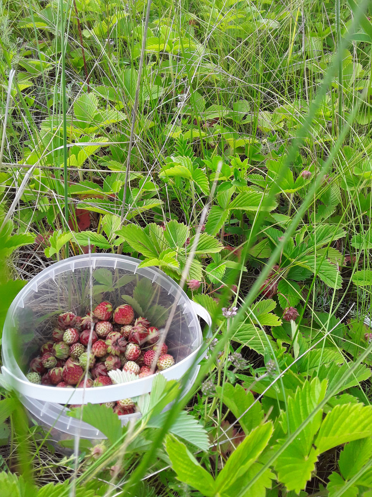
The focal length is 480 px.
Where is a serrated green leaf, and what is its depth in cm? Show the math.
Pixel: (99, 420)
Edges: (74, 407), (122, 432)
Size in the image = √((122 - 74)² + (432 - 407)²) = 54 px
Real size ≈ 3.8 cm
Depth = focal length · real size / size in the image = 480 · 3.8 / 54 = 33.8 cm
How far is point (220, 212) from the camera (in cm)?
50.6
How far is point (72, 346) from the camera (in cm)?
50.1
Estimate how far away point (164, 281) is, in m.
0.491
